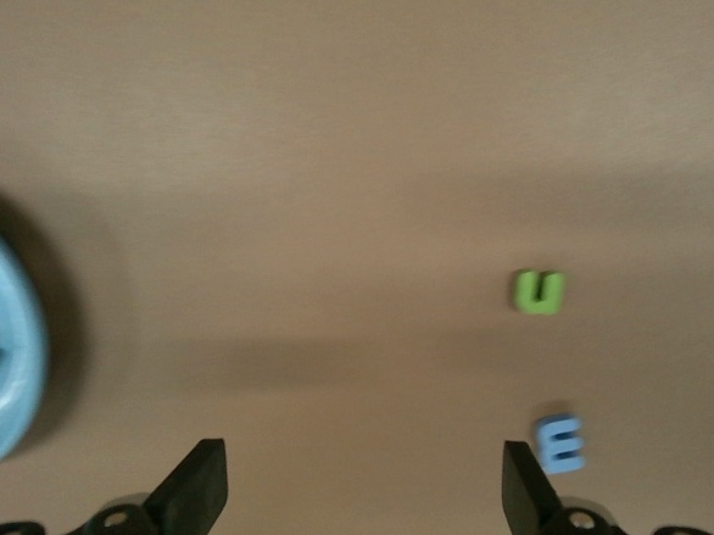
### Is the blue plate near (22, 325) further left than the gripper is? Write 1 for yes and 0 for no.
1

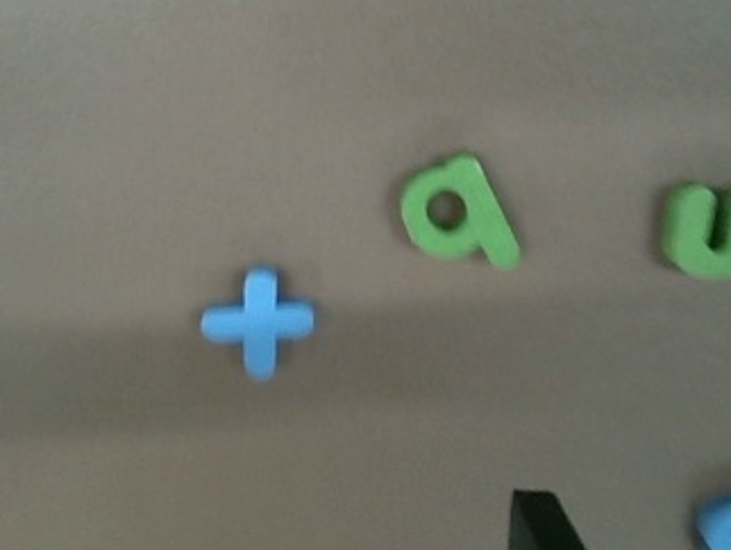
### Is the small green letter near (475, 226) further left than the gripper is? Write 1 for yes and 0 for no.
0

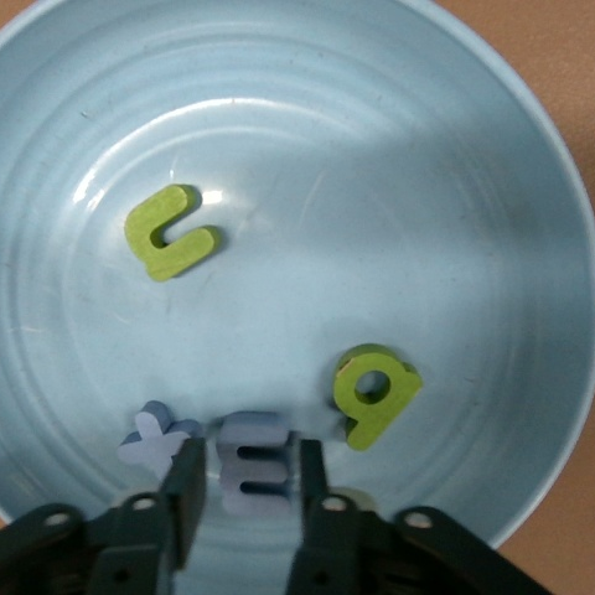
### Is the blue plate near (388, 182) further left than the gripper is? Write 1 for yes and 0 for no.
0

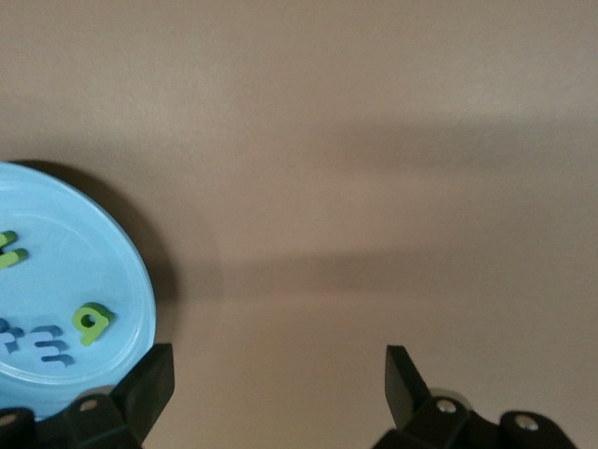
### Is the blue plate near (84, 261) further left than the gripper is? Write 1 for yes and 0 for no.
1

